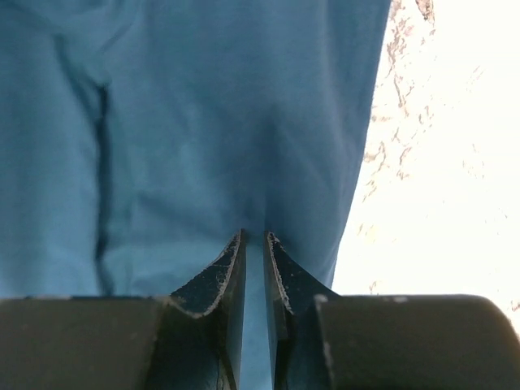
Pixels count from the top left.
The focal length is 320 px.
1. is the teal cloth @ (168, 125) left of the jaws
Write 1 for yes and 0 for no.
1
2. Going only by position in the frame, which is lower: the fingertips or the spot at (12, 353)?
the spot at (12, 353)
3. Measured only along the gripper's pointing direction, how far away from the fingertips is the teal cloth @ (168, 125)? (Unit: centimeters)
3.4
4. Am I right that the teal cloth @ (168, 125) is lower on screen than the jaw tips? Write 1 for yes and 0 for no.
0
